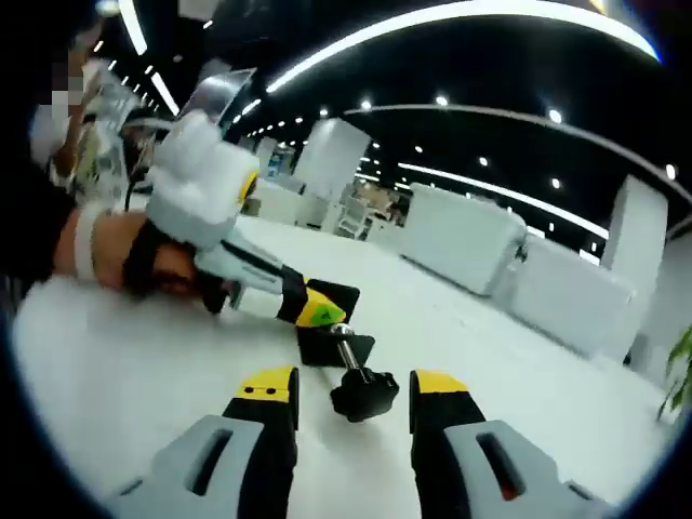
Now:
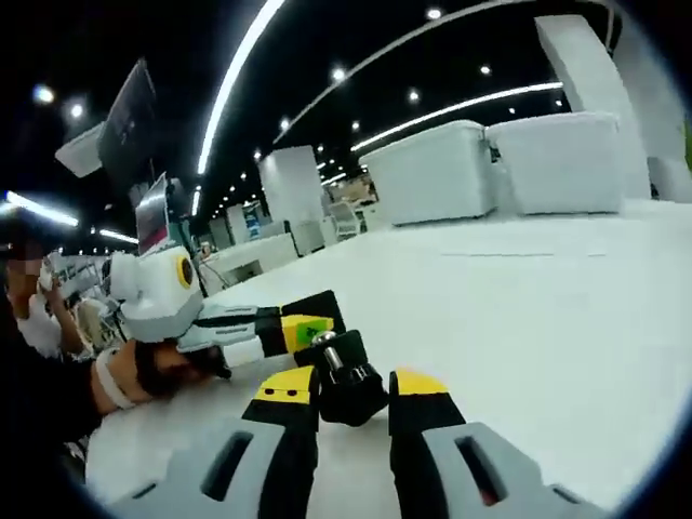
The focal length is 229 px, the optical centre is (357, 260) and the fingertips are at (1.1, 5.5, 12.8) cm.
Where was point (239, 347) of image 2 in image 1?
[260, 297]
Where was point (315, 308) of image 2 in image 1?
[337, 297]
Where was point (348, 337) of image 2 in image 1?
[363, 340]
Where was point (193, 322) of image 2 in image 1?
[220, 241]
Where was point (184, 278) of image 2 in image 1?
[245, 194]
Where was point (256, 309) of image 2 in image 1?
[281, 265]
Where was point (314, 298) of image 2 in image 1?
[342, 288]
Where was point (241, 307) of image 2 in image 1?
[267, 253]
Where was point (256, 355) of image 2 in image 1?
[270, 313]
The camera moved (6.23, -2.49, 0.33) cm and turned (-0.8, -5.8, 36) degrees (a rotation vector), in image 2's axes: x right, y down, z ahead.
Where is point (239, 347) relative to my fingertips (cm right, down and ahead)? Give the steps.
Match in image 1: (260, 297)
Lens distortion: too large to triangulate
Depth ≈ 14.1 cm
Right of the camera ≈ -8.5 cm
Down from the camera ≈ 6.3 cm
Offset = (right, down, depth) - fingertips = (-8.5, 6.3, 14.1) - (1.1, 5.5, 12.8) = (-9.6, 0.8, 1.3) cm
If I closed now, would that point be between the fingertips? no
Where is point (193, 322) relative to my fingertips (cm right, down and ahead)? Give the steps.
Match in image 1: (220, 241)
Lens distortion: too large to triangulate
Depth ≈ 15.0 cm
Right of the camera ≈ -13.8 cm
Down from the camera ≈ 5.2 cm
Offset = (right, down, depth) - fingertips = (-13.8, 5.2, 15.0) - (1.1, 5.5, 12.8) = (-14.9, -0.3, 2.2) cm
If I closed now, would that point be between the fingertips? no
